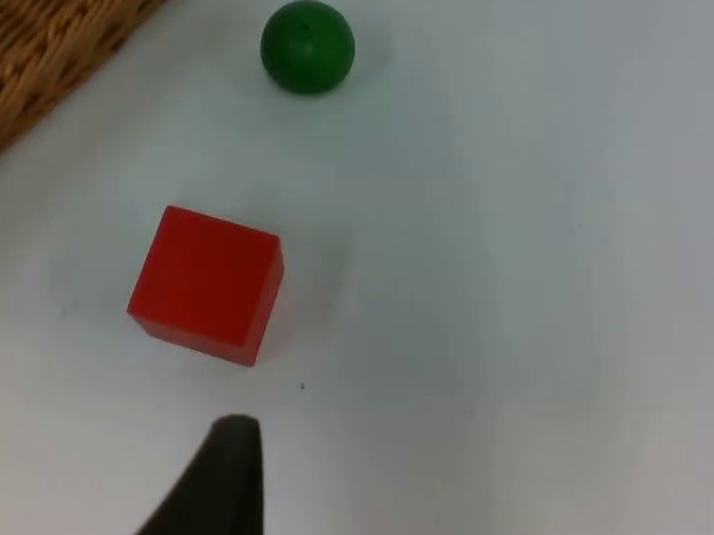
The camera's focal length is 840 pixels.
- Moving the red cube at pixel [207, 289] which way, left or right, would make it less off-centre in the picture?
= right
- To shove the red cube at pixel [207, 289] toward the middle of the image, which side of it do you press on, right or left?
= left
